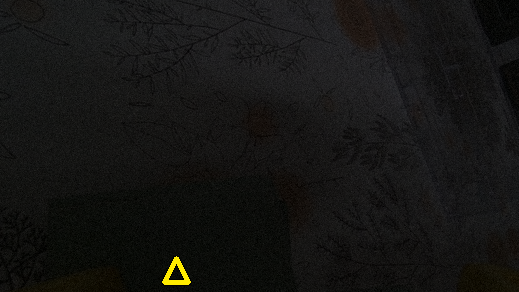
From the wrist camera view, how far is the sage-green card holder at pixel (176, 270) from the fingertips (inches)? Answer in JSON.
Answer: {"estimate_in": 1.3}
